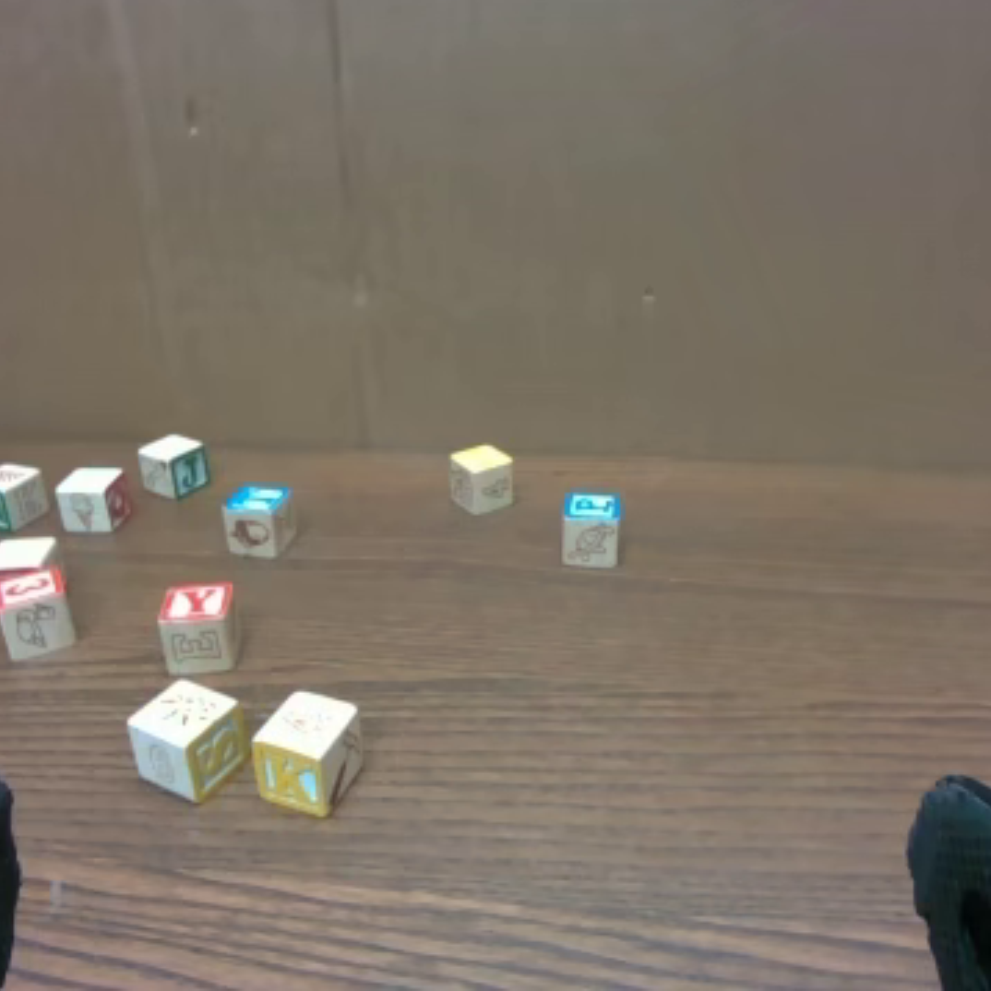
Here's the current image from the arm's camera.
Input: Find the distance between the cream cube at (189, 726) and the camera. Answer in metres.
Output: 0.335 metres.
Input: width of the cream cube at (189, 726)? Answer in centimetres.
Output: 4.3 centimetres.
